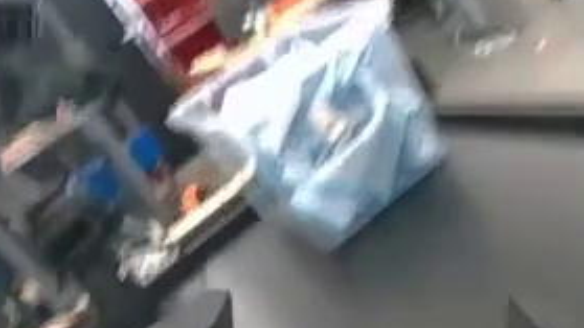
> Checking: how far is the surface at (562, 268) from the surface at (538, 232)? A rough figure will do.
5 centimetres
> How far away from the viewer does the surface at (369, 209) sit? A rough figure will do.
59 centimetres
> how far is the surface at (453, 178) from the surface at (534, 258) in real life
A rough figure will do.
16 centimetres
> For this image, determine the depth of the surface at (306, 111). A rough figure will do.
55 centimetres
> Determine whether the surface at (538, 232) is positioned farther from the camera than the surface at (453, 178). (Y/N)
N
